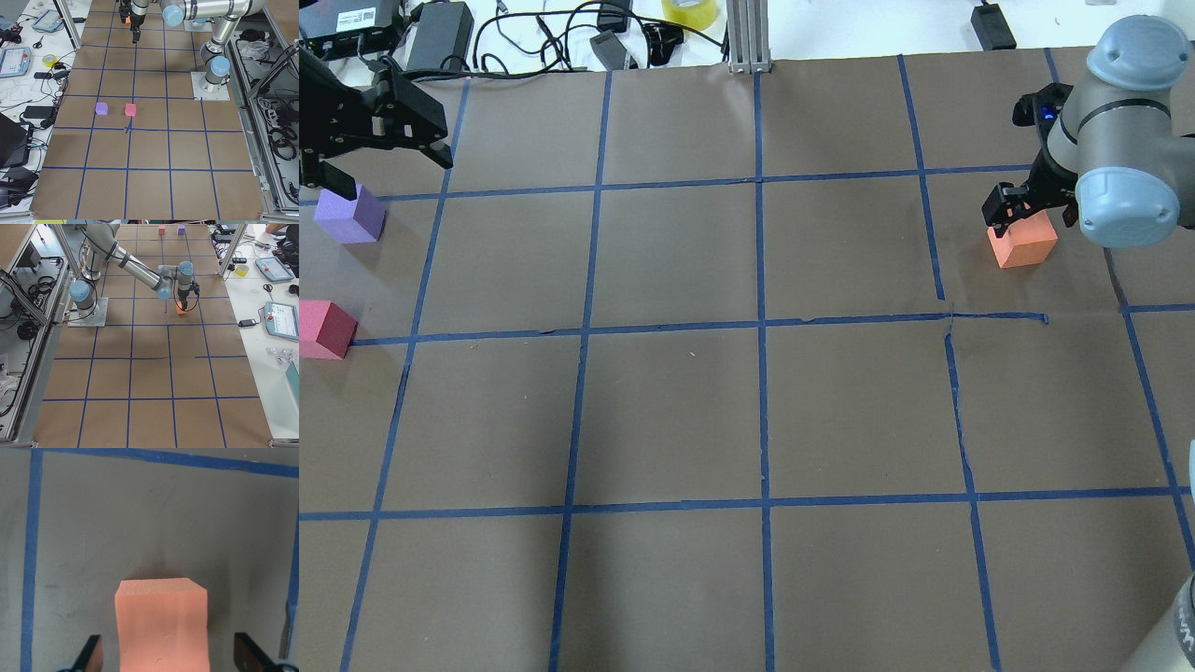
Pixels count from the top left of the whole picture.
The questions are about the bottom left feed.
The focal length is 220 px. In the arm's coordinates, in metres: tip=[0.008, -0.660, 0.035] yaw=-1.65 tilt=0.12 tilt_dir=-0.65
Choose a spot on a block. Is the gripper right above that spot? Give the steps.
Block: pixel (161, 620)
Where the gripper would land: (166, 638)
Gap right in the picture: about -0.006 m
Gap up in the picture: about 0.021 m
Picture right, in the arm's axes = (cos(yaw), sin(yaw)) = (cos(-1.65), sin(-1.65)) = (-0.079, -0.997)
Picture up, in the arm's axes = (-sin(yaw), cos(yaw)) = (0.997, -0.079)
Move = gap right * picture right + gap up * picture up = -0.006 * (-0.079, -0.997) + 0.021 * (0.997, -0.079) = (0.021, 0.004) m
Goal = tip + move = (0.008, -0.660) + (0.021, 0.004) = (0.029, -0.656) m
Distance to move = sqrt(0.021^2 + 0.004^2) = 0.021 m
Lined up (within 0.02 m)? 0.021 >= 0.02, so no
